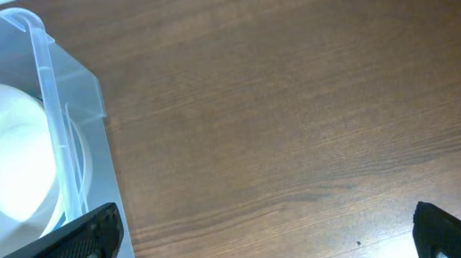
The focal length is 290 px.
Would moving the gripper 50 cm in its pointing direction leave it still before the container at (x=25, y=62)?
No.
For alignment with the container at (x=25, y=62), is a rightward move of the end effector required?
No.
